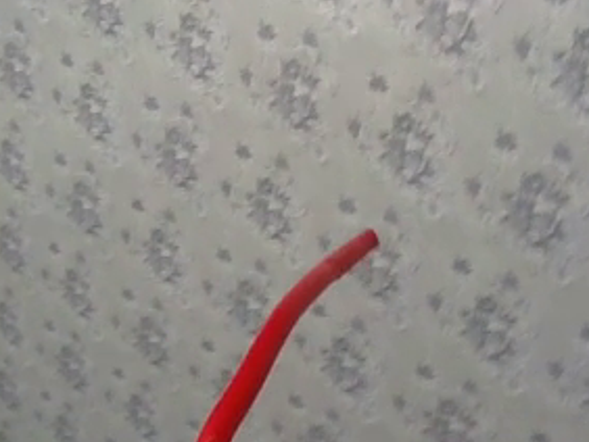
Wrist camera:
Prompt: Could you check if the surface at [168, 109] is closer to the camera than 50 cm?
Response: no

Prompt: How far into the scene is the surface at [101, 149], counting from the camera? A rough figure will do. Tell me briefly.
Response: Roughly 66 cm.

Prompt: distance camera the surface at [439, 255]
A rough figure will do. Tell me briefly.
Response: 55 cm.

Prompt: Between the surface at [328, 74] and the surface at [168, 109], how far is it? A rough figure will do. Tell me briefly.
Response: Close to 14 cm.

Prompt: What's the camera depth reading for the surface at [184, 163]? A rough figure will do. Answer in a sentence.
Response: The depth is 63 cm.

